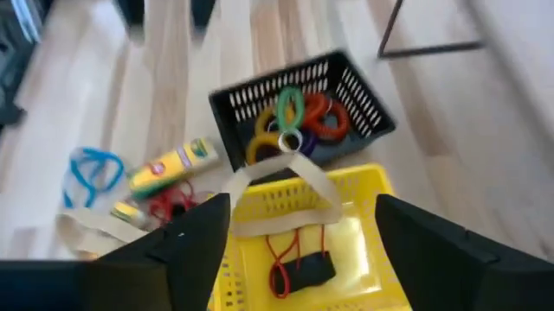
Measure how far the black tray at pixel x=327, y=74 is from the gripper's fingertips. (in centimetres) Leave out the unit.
24.5

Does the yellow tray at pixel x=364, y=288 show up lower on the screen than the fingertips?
yes

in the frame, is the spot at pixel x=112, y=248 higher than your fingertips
no

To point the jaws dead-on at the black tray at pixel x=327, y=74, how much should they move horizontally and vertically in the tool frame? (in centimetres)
4.7 right, 3.0 up

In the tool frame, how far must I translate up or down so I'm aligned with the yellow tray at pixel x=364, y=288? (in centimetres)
14.3 down

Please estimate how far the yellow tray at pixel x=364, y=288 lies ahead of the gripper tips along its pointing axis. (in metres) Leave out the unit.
0.097

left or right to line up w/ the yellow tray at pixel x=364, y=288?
right

